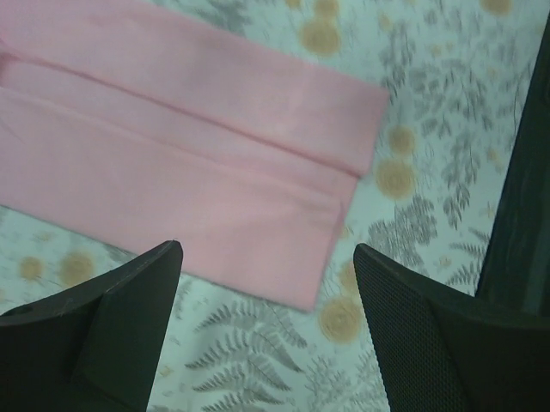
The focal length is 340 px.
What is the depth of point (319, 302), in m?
0.305
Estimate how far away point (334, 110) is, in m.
0.344
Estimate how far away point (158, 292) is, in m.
0.120
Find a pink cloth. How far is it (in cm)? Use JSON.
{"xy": [153, 128], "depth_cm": 32.2}
